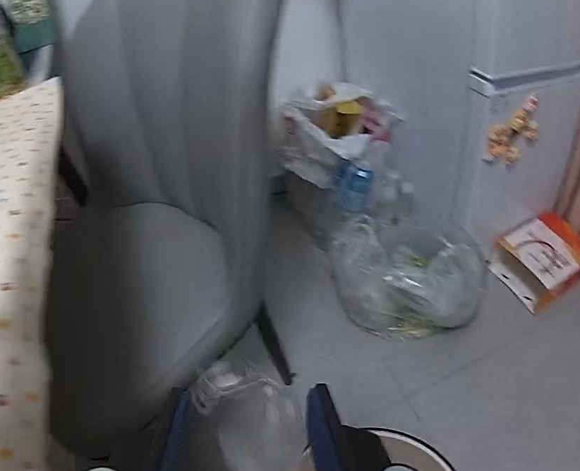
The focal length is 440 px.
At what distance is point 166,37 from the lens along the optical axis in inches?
23.66

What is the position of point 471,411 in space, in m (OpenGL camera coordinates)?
(0.415, -0.377, -0.851)

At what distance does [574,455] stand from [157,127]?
1.091 meters

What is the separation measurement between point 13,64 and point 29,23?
13.05 inches

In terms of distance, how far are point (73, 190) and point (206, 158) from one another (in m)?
0.535

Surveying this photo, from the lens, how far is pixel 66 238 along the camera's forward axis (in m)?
0.727

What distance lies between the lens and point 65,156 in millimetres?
935

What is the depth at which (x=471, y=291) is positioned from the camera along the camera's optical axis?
0.857 m

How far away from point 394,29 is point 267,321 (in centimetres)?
72.1

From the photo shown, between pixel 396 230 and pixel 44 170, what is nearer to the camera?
pixel 44 170

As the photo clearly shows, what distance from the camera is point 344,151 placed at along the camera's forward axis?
0.978 metres

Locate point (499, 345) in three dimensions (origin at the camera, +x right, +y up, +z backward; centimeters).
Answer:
(52.7, -25.6, -96.8)

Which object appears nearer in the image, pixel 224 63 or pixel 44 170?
pixel 44 170

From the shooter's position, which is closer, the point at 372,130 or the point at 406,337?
the point at 406,337

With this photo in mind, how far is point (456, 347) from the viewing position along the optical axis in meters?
0.975

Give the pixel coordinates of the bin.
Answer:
(430,465)

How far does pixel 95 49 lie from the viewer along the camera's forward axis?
0.638 metres

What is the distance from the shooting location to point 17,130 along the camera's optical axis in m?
0.427

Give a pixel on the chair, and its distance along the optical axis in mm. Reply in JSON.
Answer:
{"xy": [168, 169], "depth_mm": 720}
